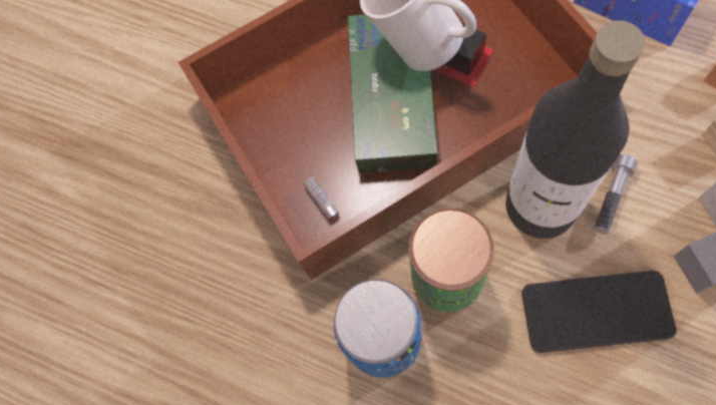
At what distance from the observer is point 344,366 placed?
649 millimetres

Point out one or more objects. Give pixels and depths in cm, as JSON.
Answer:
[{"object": "can", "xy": [449, 259], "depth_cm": 56.3}, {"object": "jar", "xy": [378, 328], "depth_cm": 54.9}]

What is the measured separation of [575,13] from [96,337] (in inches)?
23.49

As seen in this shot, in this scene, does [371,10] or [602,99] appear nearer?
[602,99]

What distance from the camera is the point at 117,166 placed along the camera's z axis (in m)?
0.750

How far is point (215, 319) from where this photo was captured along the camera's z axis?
2.226ft

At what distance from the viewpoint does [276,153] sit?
2.405 ft

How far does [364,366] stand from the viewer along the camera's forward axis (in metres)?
0.559

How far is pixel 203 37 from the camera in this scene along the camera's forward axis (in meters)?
0.800

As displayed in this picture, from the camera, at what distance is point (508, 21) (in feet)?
2.503

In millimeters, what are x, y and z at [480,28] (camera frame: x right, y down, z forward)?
(144, -204, 763)

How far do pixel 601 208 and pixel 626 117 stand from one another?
0.205 meters

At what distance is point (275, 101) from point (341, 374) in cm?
31.5

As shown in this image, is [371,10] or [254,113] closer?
[371,10]

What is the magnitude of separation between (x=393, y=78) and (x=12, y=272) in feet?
1.505

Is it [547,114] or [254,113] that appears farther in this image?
[254,113]

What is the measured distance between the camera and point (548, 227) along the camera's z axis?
63.6 centimetres

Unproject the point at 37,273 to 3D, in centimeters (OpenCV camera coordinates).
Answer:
(-34.2, 7.6, 71.5)
